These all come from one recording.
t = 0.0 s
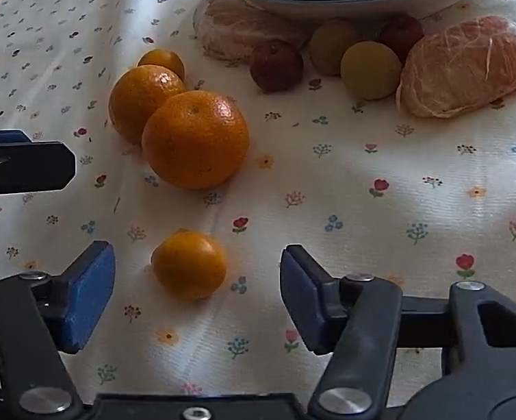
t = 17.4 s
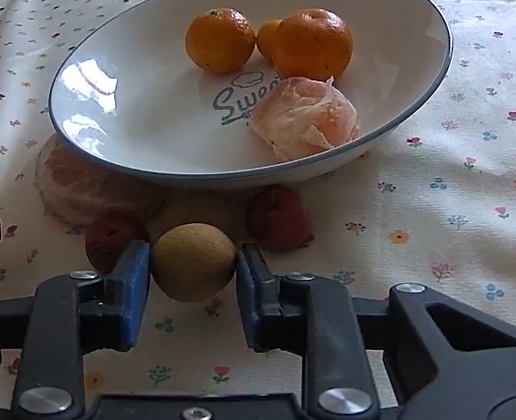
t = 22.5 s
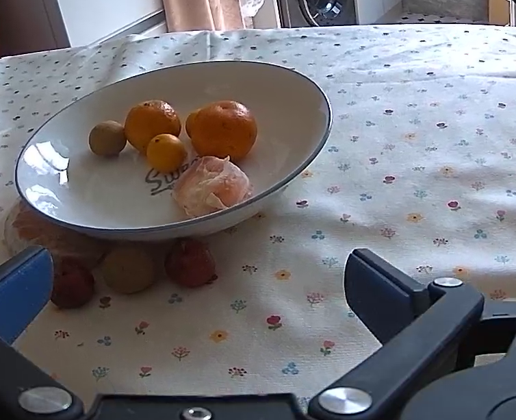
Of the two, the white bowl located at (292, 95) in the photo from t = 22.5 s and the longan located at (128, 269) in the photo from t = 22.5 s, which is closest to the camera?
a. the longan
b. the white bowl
a.
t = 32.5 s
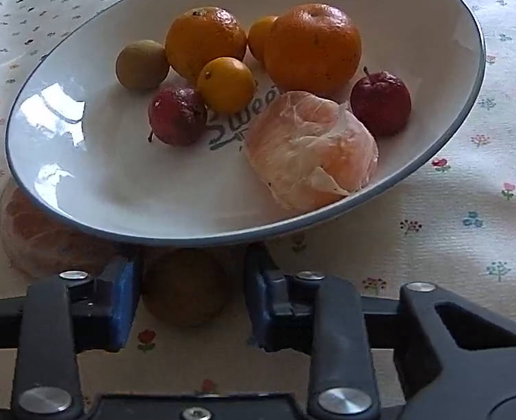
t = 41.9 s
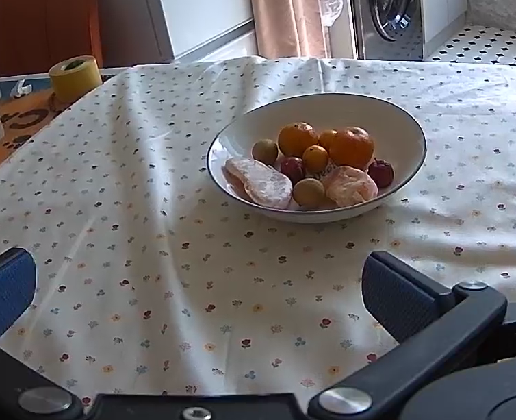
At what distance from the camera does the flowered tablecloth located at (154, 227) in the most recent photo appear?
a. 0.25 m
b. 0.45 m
b.
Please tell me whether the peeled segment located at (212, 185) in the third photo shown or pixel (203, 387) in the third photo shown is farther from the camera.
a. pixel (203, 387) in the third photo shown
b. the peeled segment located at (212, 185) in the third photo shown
b.
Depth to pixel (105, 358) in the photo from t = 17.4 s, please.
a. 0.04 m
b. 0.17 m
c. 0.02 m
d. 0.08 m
b.
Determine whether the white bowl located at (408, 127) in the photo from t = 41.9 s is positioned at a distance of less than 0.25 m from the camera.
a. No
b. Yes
a.
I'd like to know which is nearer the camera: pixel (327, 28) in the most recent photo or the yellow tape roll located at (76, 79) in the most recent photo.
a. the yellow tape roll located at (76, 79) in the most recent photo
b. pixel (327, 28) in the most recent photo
a.
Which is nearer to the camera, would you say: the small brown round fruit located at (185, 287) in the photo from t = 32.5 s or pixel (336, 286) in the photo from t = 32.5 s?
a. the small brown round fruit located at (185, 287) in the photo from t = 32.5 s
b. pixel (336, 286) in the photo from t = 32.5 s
b.
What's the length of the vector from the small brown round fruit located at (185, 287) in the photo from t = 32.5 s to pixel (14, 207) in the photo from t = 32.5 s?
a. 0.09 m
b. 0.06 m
a.
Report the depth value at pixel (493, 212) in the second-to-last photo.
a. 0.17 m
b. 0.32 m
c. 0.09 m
a.
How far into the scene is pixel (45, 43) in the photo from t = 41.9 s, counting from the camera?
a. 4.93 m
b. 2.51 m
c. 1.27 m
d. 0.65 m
c.
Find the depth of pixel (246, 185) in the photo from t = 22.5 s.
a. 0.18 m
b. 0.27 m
b.
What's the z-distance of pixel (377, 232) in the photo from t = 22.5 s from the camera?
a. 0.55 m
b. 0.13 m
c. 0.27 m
c.
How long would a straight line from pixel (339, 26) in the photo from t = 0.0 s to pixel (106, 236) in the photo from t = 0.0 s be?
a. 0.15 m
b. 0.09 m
a.
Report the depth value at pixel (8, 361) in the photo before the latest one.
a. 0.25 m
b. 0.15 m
b.
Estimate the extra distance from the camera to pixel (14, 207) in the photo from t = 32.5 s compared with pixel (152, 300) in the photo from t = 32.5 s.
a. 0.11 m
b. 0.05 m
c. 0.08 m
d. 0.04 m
d.
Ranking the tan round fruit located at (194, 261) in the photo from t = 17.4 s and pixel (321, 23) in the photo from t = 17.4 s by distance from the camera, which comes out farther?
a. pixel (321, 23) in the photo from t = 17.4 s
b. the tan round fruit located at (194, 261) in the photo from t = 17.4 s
a.
